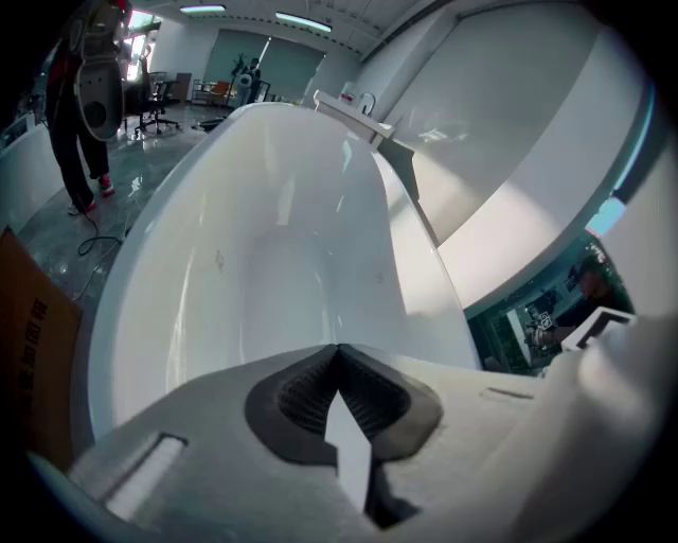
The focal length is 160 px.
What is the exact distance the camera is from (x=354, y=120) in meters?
0.745

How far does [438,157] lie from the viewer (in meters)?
0.662

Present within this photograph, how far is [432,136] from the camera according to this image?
2.280ft

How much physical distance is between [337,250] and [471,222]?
584mm

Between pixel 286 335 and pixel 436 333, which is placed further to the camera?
pixel 286 335

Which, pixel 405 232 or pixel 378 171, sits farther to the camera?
pixel 378 171

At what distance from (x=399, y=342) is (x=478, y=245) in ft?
1.189

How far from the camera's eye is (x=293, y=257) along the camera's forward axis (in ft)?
2.445

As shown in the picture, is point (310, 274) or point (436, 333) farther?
point (310, 274)

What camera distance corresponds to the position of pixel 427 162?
72.3 centimetres

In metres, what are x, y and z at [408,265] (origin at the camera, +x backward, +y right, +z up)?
(-0.501, 0.226, 0.012)

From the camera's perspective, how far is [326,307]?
682 mm

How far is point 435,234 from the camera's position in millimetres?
649

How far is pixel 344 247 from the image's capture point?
0.778 meters

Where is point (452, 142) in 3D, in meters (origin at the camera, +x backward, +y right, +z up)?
(-0.580, 0.572, 0.639)

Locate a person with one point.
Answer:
[76,120]

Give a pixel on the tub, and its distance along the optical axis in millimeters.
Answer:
[277,256], 711 millimeters

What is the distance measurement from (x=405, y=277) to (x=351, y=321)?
281 mm

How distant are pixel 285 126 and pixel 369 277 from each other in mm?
735
